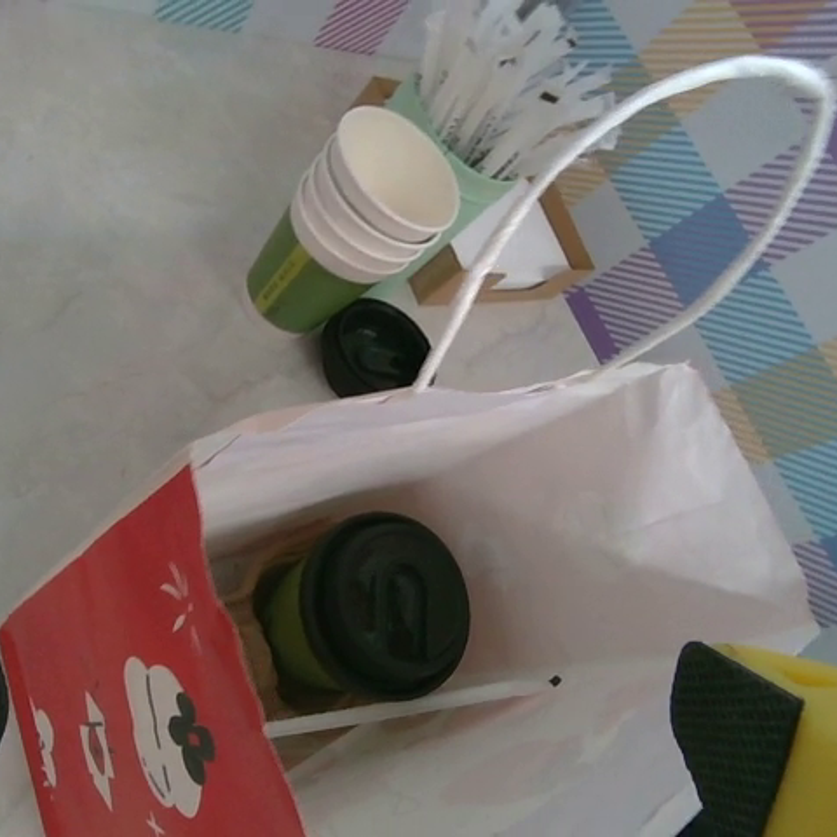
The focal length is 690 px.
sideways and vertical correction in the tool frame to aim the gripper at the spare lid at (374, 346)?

0.031 m to the right and 0.108 m down.

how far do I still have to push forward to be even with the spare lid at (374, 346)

0.431 m.

